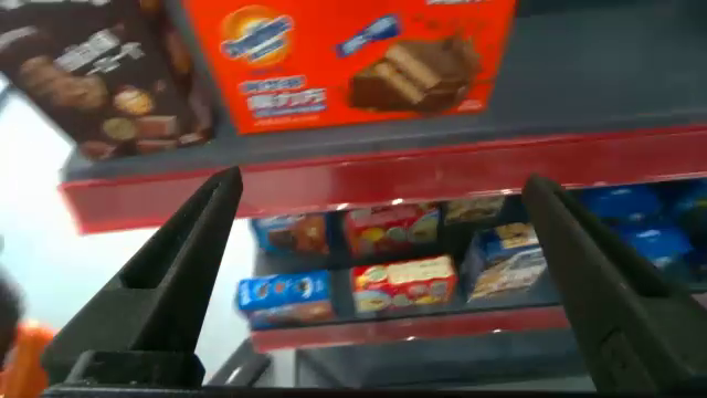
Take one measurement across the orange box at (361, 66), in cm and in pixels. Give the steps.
Physical span ≈ 12.3 cm
Opposite edges: (211, 66), (498, 66)
Span in the image = 498 − 211 = 287 px
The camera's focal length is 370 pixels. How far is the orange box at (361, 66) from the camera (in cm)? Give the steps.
Depth = focal length × physical span / span in the image = 370 × 12.3 / 287 = 15.9 cm
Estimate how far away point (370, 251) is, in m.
0.504
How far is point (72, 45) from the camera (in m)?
0.132
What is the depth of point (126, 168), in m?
0.184
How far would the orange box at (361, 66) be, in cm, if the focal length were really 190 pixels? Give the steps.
Depth = focal length × physical span / span in the image = 190 × 12.3 / 287 = 8.1 cm
